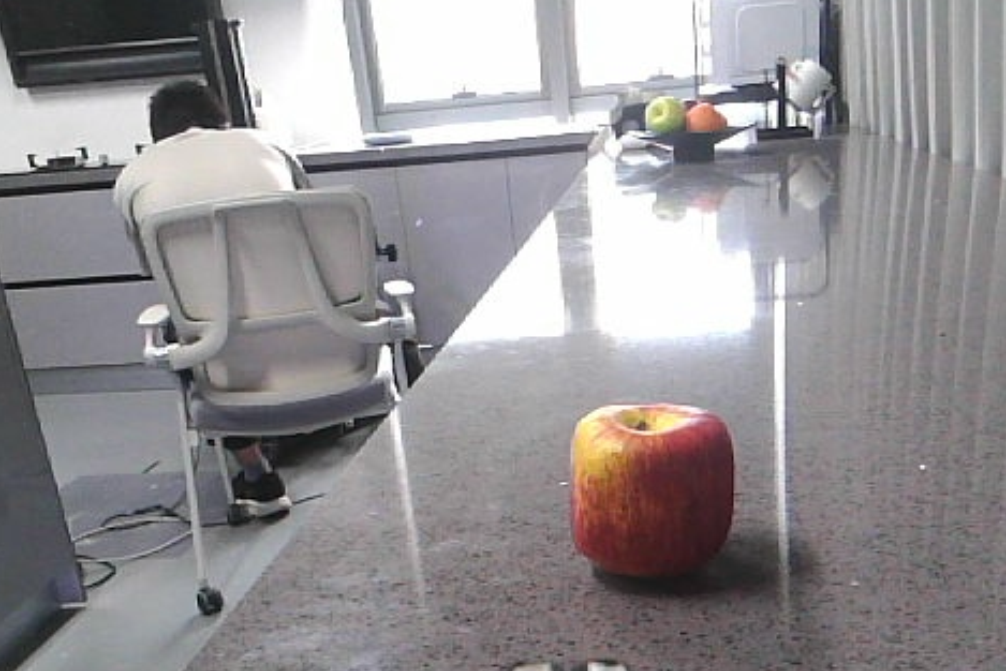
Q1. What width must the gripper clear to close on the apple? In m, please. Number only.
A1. 0.06

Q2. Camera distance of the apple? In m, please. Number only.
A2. 0.40

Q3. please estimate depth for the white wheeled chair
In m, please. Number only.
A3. 2.12

